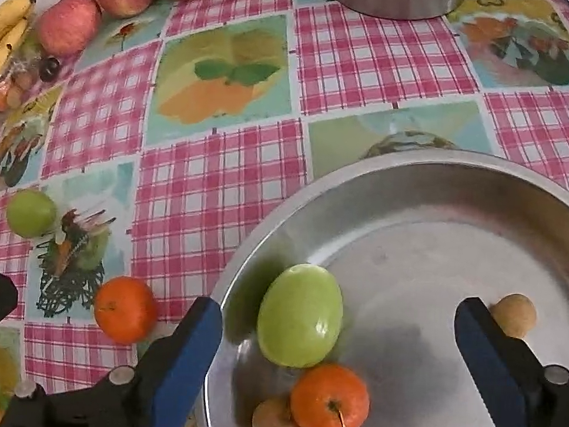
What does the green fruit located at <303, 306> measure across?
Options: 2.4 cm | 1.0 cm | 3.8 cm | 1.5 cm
3.8 cm
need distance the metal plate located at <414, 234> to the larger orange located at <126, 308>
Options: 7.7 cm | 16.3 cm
16.3 cm
